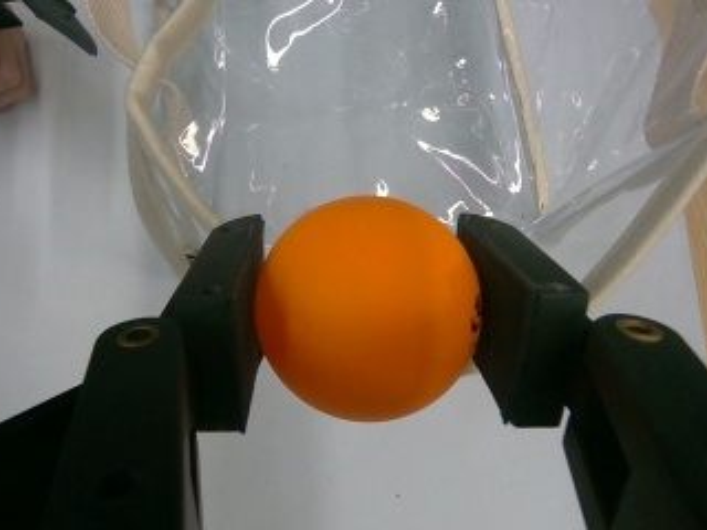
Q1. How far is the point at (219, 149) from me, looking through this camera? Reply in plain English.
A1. Approximately 335 millimetres.

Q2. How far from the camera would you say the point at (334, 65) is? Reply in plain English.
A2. Around 340 millimetres.

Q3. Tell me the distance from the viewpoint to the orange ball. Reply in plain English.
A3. Somewhere near 81 millimetres.

